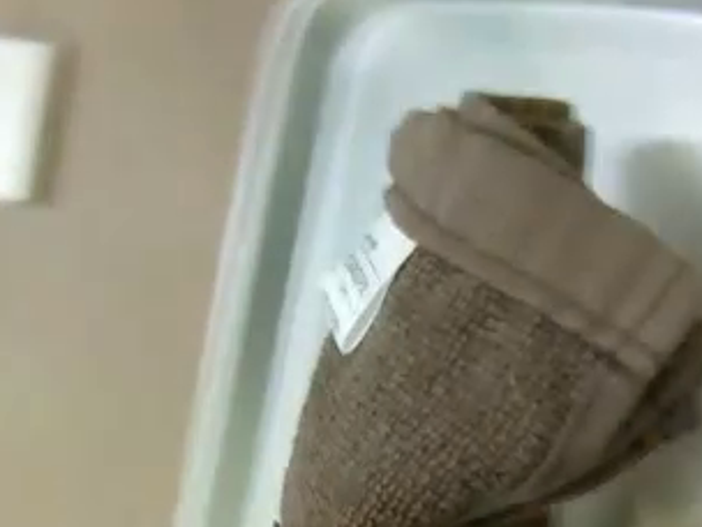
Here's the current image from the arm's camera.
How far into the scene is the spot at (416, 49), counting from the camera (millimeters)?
312
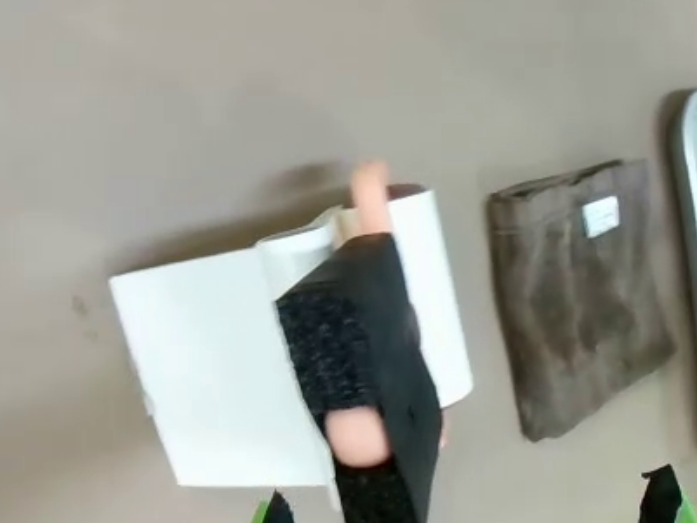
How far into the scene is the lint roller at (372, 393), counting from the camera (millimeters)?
154
